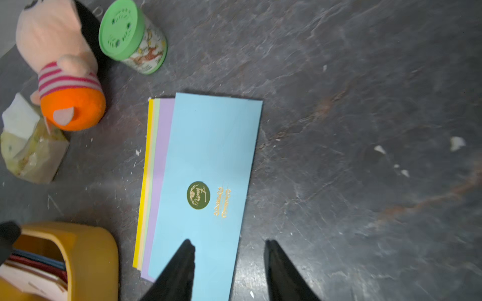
The light blue envelope at pixel (215,123): nearer than 7 cm to the end effector's fingertips? (yes/no)
Answer: no
